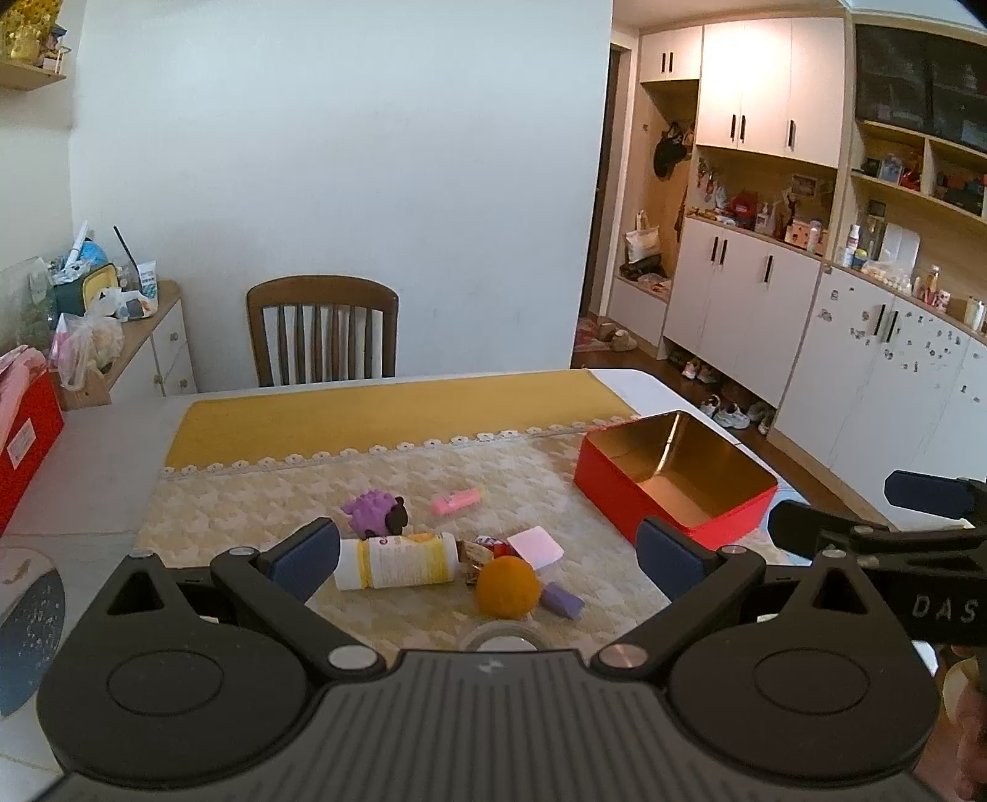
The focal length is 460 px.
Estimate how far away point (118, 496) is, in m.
0.413
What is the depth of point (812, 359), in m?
1.759
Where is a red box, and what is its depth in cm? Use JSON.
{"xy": [666, 466], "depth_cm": 59.9}
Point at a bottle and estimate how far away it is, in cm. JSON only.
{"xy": [855, 229], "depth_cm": 152.4}
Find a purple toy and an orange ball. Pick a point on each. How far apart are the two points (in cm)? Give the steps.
Purple toy: at (375, 513), depth: about 40.5 cm
Orange ball: at (509, 588), depth: about 34.7 cm
Gap across the image: about 12.8 cm
Depth gap = 40.5 - 34.7 = 5.8 cm
Straight-line distance = sqrt(gap across the image^2 + depth gap^2) = sqrt(12.8^2 + 5.8^2) = 14.1 cm
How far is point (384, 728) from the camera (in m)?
0.041
